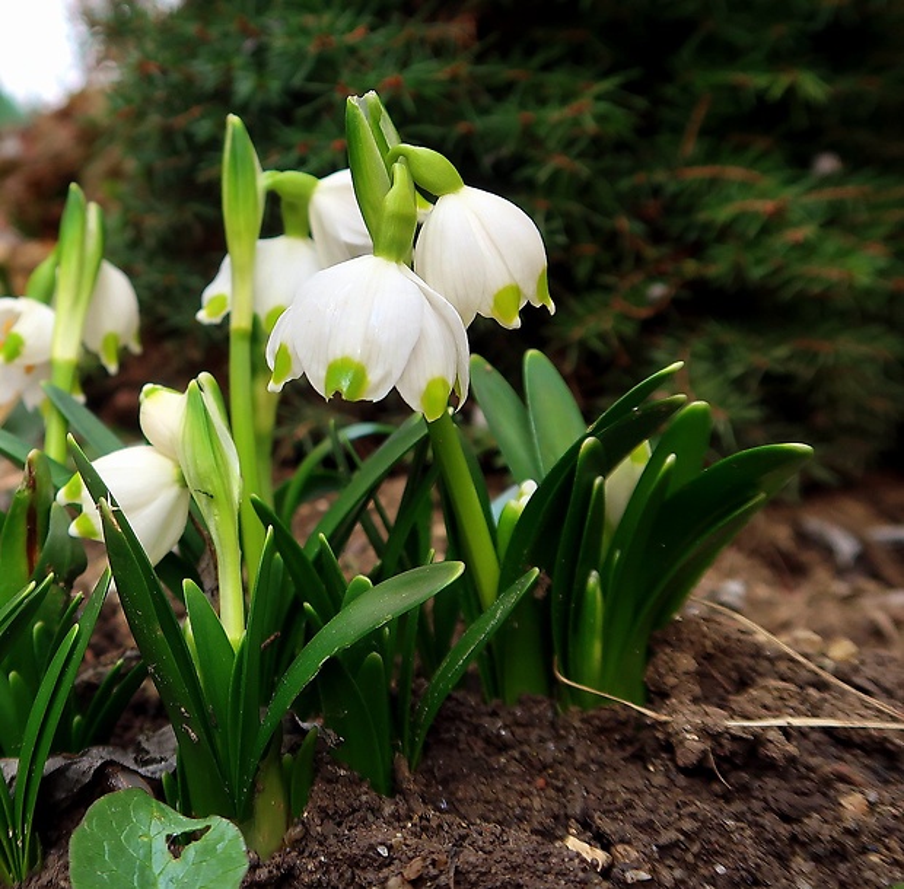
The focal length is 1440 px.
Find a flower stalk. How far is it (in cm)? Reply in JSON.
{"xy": [241, 321], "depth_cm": 23.3}
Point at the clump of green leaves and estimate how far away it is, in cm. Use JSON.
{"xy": [613, 523], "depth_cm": 23.4}
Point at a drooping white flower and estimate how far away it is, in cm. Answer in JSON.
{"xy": [372, 337], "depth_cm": 19.3}
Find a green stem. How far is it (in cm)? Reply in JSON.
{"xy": [244, 410], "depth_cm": 23.4}
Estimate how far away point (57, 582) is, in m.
0.225
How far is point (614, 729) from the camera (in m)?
0.231
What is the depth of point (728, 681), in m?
0.245
